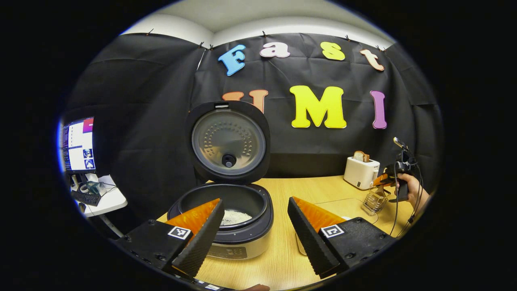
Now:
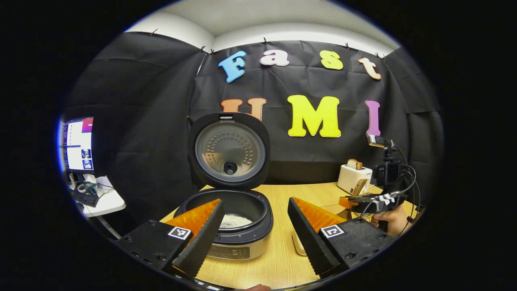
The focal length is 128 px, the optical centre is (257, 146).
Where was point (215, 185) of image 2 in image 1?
[214, 178]
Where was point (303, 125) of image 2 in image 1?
[307, 116]
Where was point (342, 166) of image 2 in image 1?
[349, 159]
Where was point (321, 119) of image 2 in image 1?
[326, 109]
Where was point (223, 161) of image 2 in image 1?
[221, 153]
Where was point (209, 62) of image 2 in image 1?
[209, 57]
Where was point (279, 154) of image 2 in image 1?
[282, 147]
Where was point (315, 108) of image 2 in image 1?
[318, 98]
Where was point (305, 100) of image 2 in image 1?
[308, 90]
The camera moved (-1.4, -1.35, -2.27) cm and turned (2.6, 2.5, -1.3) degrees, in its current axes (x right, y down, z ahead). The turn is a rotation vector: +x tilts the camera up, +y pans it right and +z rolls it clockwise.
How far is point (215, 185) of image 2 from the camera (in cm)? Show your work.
In image 1: (214, 178)
Lens distortion: too large to triangulate
Depth by eye ~ 33.6 cm
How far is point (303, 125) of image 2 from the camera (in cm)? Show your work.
In image 1: (307, 116)
Lens distortion: too large to triangulate
Depth by eye ~ 70.9 cm
